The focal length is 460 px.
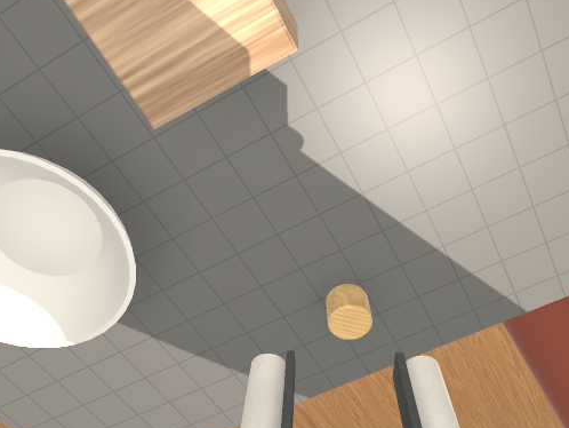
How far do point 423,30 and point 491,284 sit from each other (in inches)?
6.16

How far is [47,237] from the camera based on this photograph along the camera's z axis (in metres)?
0.261

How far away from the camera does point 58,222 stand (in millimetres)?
256

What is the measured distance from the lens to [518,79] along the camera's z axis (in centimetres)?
21.7

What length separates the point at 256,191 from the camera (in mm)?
249

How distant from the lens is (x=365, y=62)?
0.708ft

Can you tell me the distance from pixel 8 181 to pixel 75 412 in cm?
17.9

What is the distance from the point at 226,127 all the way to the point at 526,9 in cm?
15.1

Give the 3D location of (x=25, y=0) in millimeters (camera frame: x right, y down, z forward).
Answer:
(-115, -95, 208)

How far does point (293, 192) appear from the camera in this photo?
24.9cm

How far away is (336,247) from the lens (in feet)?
0.868

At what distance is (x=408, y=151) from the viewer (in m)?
0.236

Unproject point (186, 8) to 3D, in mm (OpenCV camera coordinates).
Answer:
(-29, -61, 137)

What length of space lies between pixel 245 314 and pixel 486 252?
150 millimetres
